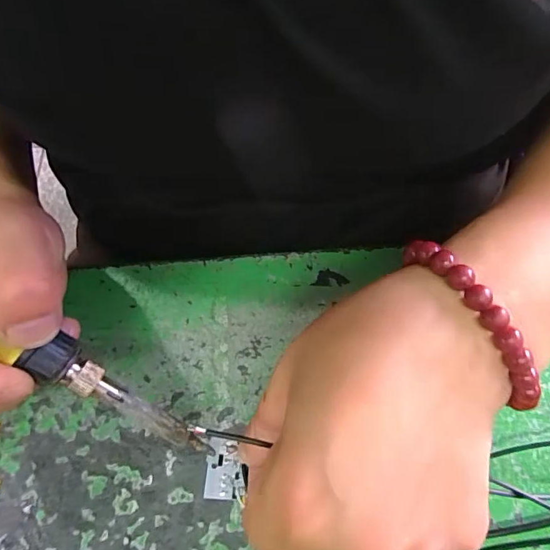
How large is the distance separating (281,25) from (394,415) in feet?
0.387

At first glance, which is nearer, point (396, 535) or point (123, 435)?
point (396, 535)

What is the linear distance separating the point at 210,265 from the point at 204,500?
0.111m

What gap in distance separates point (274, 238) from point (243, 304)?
0.064 m

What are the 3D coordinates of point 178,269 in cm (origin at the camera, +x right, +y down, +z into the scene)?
(-5.1, -0.3, 23.6)

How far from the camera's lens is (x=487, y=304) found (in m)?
0.125

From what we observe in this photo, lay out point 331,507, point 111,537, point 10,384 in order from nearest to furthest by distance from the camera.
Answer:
point 331,507, point 10,384, point 111,537

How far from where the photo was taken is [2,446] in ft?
0.672

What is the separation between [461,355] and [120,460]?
0.155 metres

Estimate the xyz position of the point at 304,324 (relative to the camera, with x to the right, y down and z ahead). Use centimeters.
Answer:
(1.5, 2.5, 22.0)

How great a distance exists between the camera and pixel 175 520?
0.624ft

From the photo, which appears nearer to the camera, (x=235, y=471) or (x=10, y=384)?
(x=10, y=384)

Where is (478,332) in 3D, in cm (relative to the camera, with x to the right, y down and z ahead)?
(6.2, 1.7, 12.8)

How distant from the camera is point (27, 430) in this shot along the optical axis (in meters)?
0.207

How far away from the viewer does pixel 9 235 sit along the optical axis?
15.3cm

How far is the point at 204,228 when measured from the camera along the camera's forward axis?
0.276 meters

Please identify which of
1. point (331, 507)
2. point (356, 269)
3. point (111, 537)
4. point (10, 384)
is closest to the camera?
point (331, 507)

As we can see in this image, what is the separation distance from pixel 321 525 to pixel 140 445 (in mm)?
112

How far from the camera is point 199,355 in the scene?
216 mm

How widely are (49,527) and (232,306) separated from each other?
119 millimetres

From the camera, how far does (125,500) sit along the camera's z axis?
0.194m

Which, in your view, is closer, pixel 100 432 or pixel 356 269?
pixel 100 432

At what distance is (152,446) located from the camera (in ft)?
0.665
